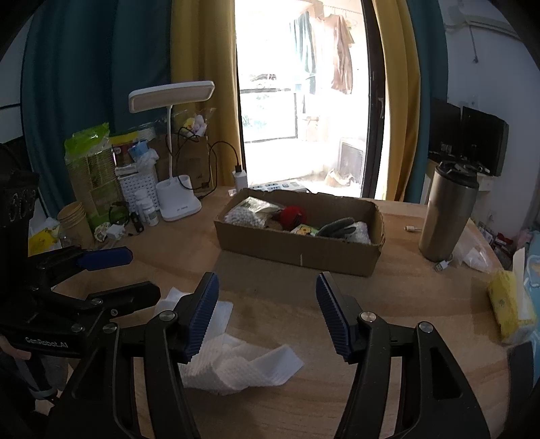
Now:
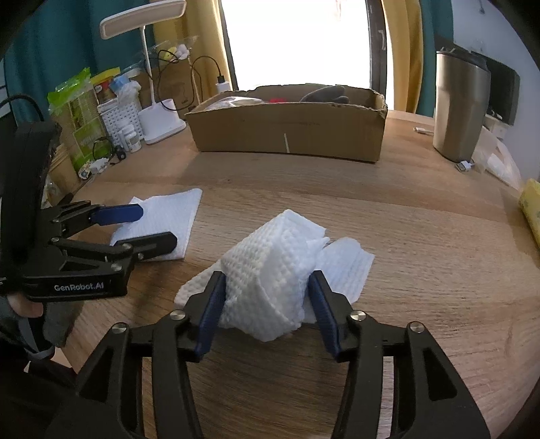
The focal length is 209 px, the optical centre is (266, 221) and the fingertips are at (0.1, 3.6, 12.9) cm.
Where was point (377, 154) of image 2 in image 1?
[371, 271]
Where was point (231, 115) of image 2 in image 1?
[257, 234]
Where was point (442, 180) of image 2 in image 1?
[420, 286]
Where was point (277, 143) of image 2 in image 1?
[293, 259]
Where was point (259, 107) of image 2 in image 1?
[281, 233]
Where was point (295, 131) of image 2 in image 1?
[310, 254]
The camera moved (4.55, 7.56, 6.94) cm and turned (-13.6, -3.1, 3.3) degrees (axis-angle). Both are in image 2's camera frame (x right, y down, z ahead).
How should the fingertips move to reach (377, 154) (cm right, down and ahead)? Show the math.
In image 1: (371, 271)
Lens distortion: too large to triangulate
Estimated depth: about 20.4 cm
Right of the camera: about 12.5 cm
Down from the camera: about -7.5 cm
Offset = (right, down, depth) - fingertips = (12.5, -7.5, 20.4) - (0.1, 3.6, 12.9) = (12.4, -11.1, 7.5) cm
Between the fingers? no
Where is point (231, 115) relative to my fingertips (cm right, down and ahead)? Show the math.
In image 1: (257, 234)
Lens distortion: too large to triangulate
Estimated depth: about 22.8 cm
Right of the camera: about -4.3 cm
Down from the camera: about -12.8 cm
Offset = (right, down, depth) - fingertips = (-4.3, -12.8, 22.8) - (0.1, 3.6, 12.9) = (-4.4, -16.4, 9.9) cm
Between the fingers? no
